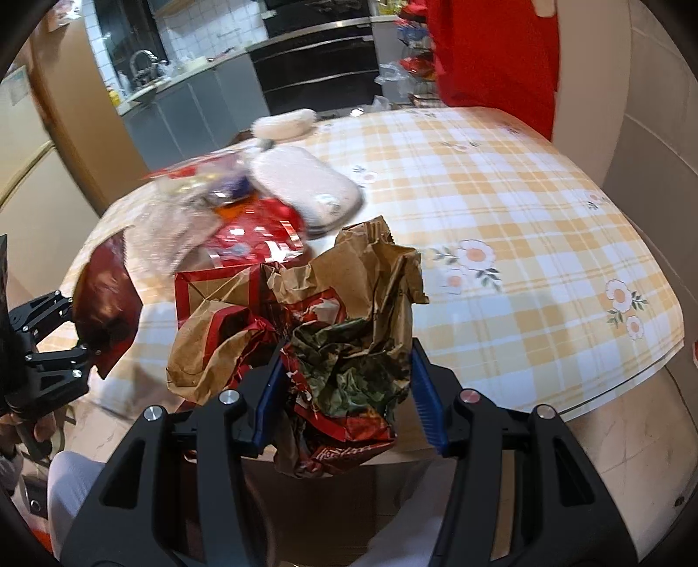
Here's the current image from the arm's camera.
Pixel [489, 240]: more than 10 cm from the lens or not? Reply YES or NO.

YES

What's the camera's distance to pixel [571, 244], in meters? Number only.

0.215

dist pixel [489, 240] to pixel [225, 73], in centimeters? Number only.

224.2

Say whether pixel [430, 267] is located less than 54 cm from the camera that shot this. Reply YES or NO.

YES

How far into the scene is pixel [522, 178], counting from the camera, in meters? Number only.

0.291

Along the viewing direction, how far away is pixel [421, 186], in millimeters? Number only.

306

